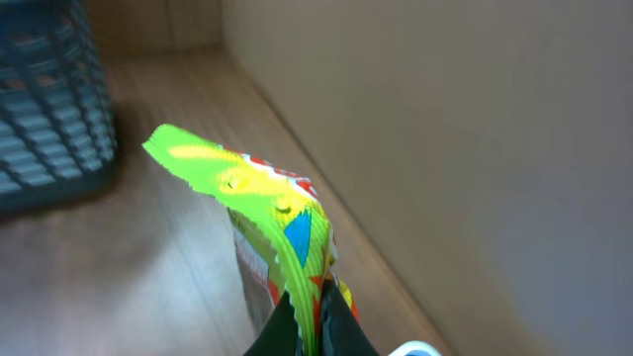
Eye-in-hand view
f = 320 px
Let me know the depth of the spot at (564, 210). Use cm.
22
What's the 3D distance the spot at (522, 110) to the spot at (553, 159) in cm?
4
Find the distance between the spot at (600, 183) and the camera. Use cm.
19
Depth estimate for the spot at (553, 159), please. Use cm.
21
